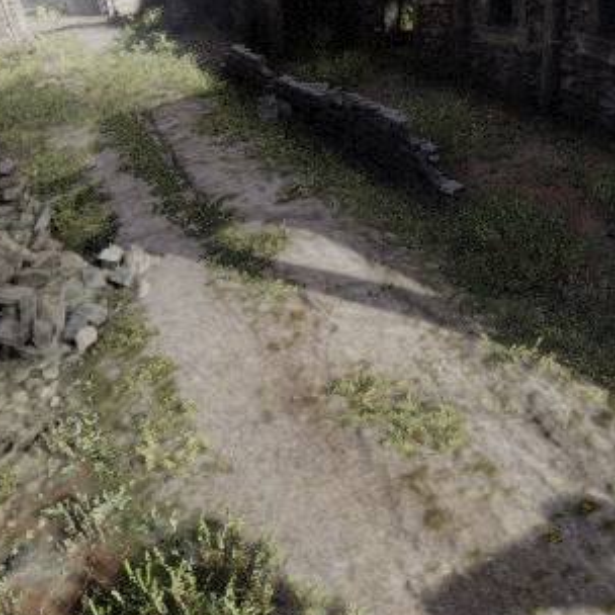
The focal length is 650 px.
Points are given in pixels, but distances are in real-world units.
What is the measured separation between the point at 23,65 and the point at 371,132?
14213mm

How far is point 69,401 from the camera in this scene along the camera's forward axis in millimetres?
6552

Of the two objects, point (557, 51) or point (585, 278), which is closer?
point (585, 278)

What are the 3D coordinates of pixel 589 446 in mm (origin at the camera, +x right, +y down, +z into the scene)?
(2106, 1054, 5497)

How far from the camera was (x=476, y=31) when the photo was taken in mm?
12808

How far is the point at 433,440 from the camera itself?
5.69 metres

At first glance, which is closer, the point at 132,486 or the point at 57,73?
the point at 132,486

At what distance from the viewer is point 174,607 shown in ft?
14.3

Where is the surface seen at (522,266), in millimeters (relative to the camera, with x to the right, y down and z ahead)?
(2224, -462, 7425)

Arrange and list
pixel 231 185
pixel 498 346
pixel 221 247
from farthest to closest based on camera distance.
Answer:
pixel 231 185
pixel 221 247
pixel 498 346

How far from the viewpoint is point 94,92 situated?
52.1ft

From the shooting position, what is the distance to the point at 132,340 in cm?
704

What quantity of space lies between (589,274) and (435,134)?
4447 millimetres

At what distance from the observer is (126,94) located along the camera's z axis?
51.7 feet

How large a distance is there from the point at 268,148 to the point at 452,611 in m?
8.60

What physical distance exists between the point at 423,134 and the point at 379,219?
2.77 m

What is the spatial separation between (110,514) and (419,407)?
2843mm

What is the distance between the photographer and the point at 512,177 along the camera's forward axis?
987cm

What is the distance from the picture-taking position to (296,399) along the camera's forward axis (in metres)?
6.21

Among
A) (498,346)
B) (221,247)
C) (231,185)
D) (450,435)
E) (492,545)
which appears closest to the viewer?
(492,545)

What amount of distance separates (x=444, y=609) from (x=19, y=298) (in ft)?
19.4

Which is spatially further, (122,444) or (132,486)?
(122,444)

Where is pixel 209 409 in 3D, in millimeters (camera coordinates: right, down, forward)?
(-966, 966, 6131)
